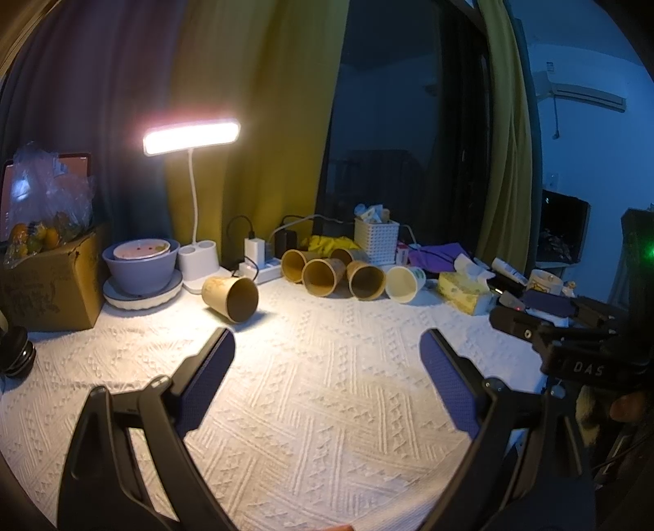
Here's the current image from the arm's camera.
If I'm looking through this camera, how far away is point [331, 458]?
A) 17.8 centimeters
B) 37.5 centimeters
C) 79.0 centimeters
A
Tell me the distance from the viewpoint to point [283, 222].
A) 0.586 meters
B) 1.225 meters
A
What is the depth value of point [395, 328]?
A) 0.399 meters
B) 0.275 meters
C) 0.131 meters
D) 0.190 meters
A
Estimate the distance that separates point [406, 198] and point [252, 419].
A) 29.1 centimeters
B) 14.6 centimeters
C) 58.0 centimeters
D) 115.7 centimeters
D
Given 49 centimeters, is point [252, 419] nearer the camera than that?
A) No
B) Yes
B
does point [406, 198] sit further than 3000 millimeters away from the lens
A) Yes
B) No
B
